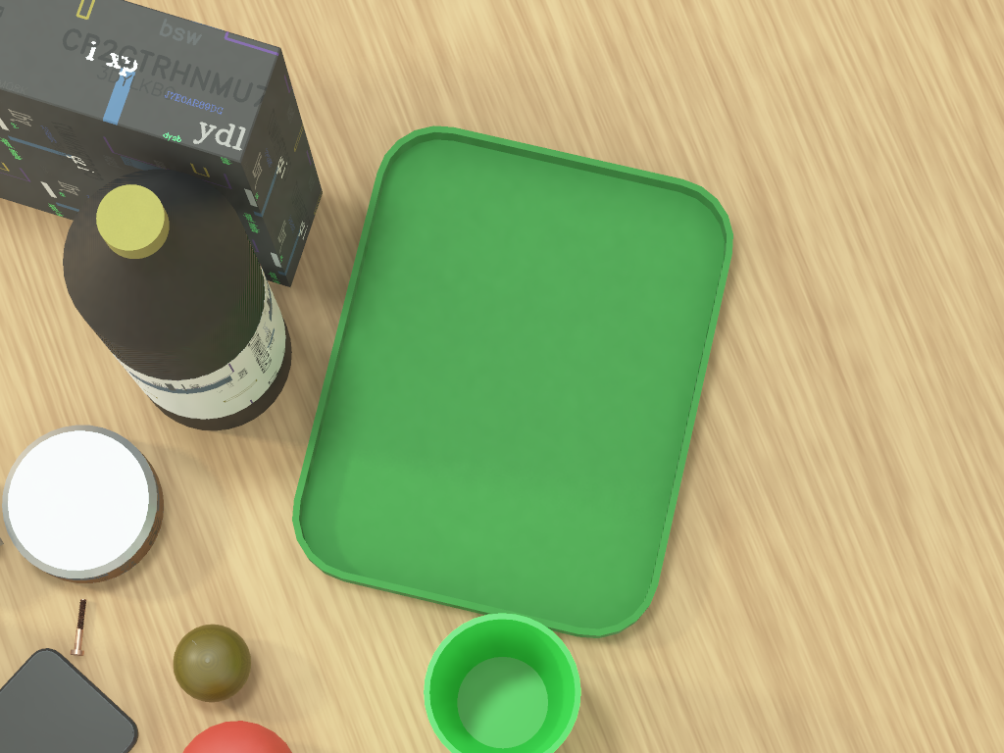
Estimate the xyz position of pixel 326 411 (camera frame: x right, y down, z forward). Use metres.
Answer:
(-0.099, 0.020, 1.357)

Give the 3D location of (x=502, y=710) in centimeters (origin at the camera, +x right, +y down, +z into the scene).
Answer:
(0.0, 18.4, 132.7)

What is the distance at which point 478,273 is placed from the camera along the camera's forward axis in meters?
1.373

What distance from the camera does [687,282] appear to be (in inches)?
54.02

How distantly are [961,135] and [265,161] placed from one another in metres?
0.438

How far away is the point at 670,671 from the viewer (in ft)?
4.378

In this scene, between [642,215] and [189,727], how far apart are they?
1.263ft

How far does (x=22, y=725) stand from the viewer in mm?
1322

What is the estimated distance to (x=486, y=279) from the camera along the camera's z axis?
1.373 meters

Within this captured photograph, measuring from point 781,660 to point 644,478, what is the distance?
4.96 inches

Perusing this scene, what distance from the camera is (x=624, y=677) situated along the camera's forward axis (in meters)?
1.334

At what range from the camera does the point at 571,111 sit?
1.394 m

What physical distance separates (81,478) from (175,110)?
279 mm

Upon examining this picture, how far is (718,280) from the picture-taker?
54.03 inches
